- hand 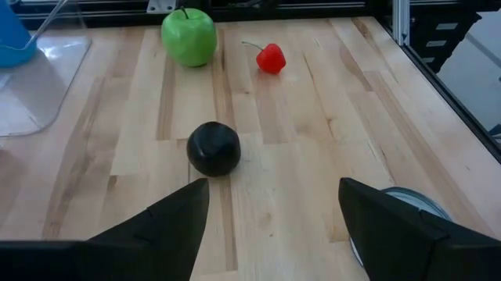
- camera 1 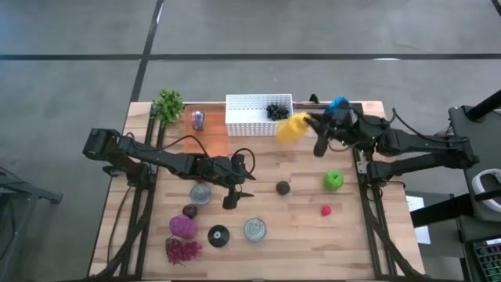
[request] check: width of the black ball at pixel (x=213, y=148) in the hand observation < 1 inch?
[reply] no
